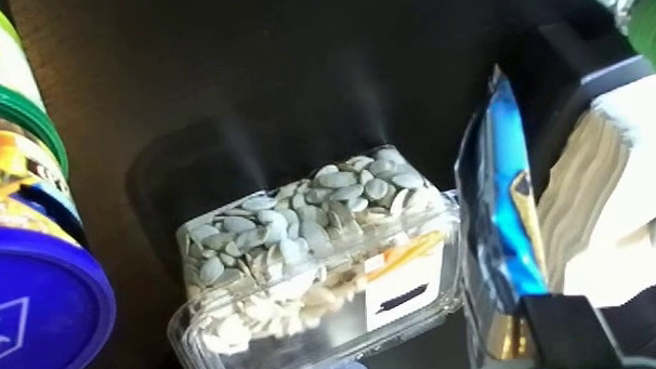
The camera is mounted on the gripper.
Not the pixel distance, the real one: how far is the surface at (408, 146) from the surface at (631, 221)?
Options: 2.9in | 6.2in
6.2in
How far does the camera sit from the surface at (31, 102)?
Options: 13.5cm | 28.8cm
28.8cm
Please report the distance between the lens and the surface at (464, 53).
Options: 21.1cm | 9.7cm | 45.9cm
45.9cm
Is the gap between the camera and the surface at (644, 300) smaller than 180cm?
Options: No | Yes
Yes
